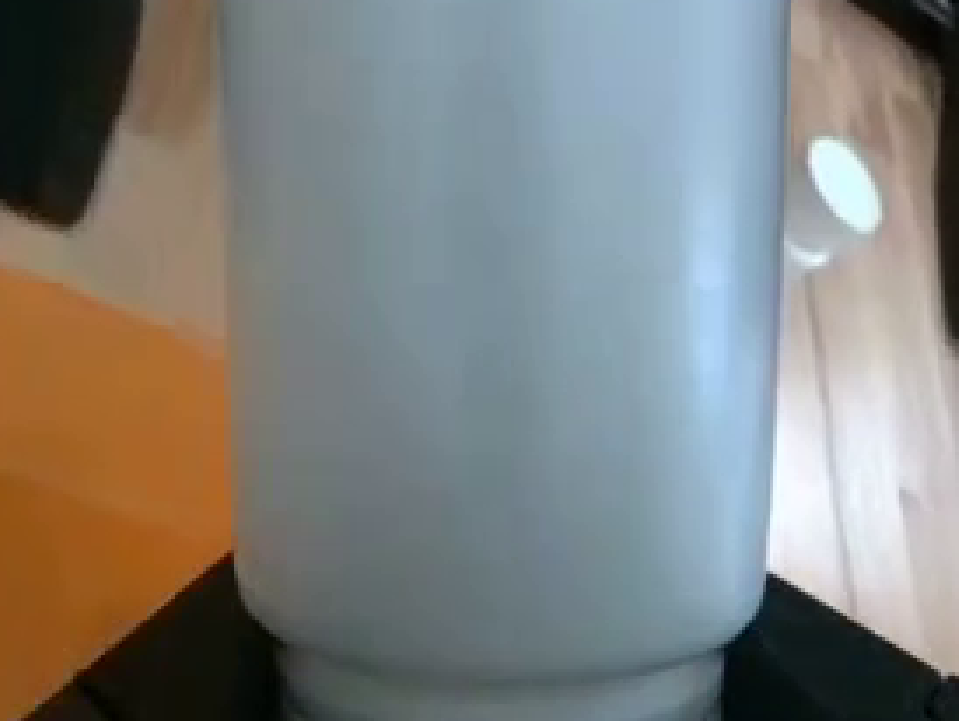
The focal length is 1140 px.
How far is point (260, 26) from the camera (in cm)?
7.8
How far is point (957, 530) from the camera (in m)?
0.466
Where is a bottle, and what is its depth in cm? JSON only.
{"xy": [505, 5], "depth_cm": 7.1}
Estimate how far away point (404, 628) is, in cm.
7.7
